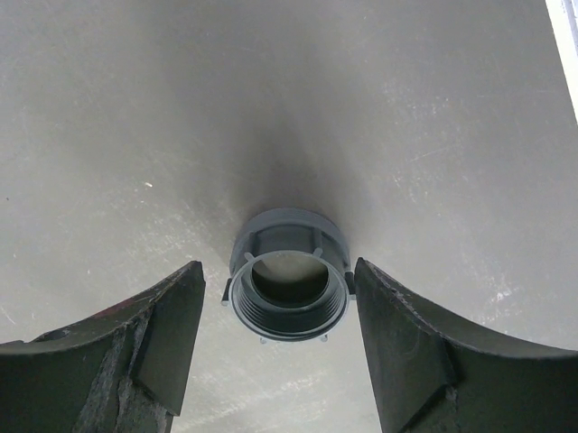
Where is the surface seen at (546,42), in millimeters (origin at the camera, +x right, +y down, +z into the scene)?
(97, -67, 132)

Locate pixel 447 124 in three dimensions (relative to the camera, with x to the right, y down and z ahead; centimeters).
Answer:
(6.6, -4.0, 14.7)

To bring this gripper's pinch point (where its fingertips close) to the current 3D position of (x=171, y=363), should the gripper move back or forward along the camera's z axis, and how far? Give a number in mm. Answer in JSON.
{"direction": "back", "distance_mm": 45}

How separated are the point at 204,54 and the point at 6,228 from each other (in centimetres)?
13.6

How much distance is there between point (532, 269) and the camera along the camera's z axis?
0.181 meters

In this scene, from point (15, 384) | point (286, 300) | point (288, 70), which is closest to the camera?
point (15, 384)

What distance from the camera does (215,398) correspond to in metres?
0.236

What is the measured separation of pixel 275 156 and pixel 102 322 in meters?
0.097

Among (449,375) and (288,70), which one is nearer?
(449,375)

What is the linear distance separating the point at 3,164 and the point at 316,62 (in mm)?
148

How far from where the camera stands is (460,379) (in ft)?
0.201

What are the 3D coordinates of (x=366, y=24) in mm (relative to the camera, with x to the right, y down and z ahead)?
(29, -73, 131)

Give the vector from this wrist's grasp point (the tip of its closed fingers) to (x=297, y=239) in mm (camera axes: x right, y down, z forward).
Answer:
(7, -12, 2)

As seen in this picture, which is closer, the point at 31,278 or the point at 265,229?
the point at 265,229

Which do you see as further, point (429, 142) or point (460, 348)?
point (429, 142)

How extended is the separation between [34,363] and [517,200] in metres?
0.184

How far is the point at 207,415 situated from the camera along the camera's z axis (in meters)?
0.245

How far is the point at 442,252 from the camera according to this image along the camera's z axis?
0.177 m

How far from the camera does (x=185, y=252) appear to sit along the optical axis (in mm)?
181

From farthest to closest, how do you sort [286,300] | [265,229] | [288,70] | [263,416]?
[263,416]
[286,300]
[265,229]
[288,70]

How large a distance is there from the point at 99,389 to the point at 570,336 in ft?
0.801

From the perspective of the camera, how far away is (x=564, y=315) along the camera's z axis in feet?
0.639

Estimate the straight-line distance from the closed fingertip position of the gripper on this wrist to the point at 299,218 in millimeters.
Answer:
26

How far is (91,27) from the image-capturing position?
0.133 meters

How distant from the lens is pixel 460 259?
0.179 meters

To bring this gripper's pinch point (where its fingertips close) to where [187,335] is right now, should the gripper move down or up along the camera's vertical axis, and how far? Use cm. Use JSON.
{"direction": "down", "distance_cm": 2.0}
